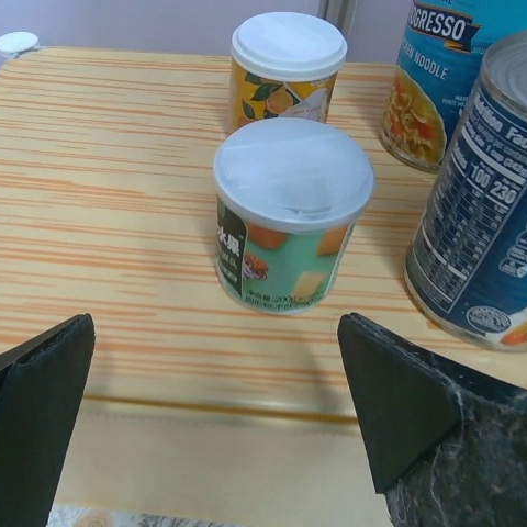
For a viewer looking at a mirror reflection of this photo, which item sits on the right-hand side, the green can at (294, 180) or the small can at (486, 253)?
(1) the green can
(2) the small can
1
If the photo is flipped horizontally, on which side of the small can at (486, 253) would the green can at (294, 180) appear: right or left?
(1) right
(2) left
1
